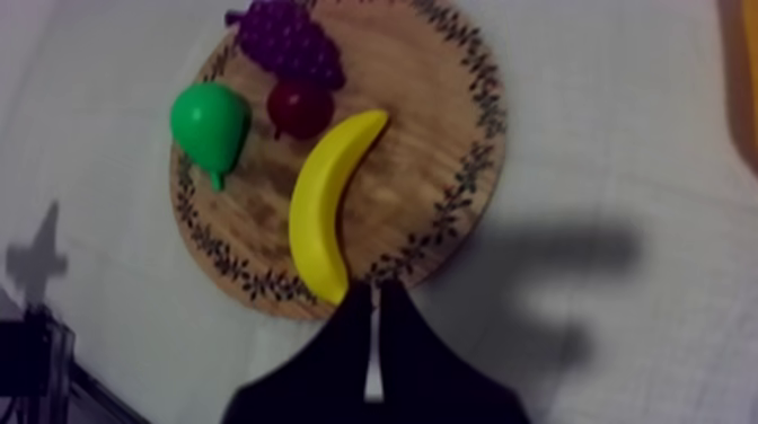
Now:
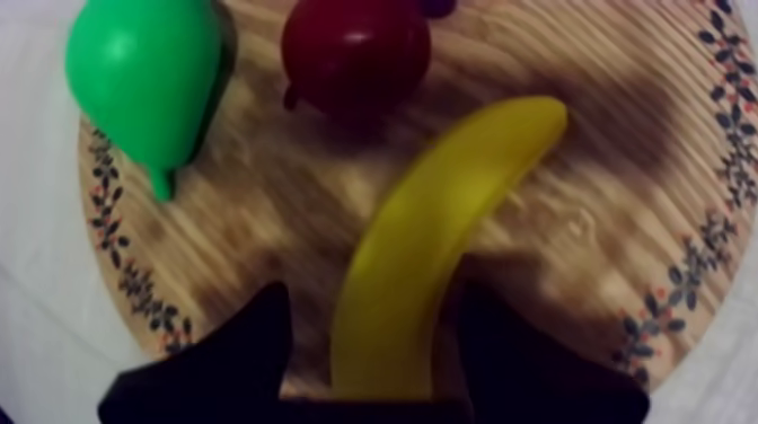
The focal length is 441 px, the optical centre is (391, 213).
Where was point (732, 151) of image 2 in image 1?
[483, 112]
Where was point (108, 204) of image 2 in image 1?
[187, 197]
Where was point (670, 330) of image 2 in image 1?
[463, 205]
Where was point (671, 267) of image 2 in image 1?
[456, 174]
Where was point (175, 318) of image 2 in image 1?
[221, 246]
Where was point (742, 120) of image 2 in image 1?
[489, 94]
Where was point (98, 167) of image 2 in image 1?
[181, 179]
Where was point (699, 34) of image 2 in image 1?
[462, 61]
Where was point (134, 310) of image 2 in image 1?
[198, 248]
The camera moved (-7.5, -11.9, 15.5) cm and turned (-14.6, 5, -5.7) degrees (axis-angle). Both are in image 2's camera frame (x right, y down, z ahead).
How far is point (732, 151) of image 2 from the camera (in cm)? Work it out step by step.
Same point in image 1: (483, 112)
Lens distortion: too large to triangulate
Estimated depth ~ 12.6 cm
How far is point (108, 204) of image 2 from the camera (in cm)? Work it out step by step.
Same point in image 1: (187, 197)
Lens distortion: too large to triangulate
Estimated depth ~ 17.6 cm
